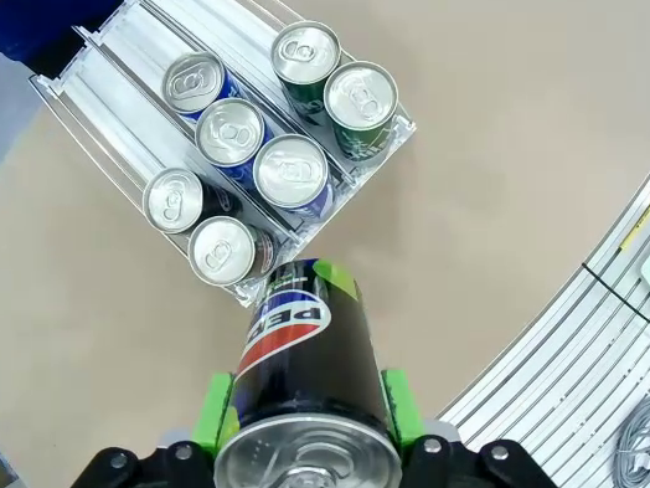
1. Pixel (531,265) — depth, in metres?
The depth is 0.426 metres.
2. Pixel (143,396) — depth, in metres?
The depth is 0.457 metres.
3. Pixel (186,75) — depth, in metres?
The depth is 0.314 metres.
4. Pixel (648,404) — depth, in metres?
The depth is 0.520 metres.
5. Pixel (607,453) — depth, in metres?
The depth is 0.535 metres.
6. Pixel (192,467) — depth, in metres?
The depth is 0.092 metres.
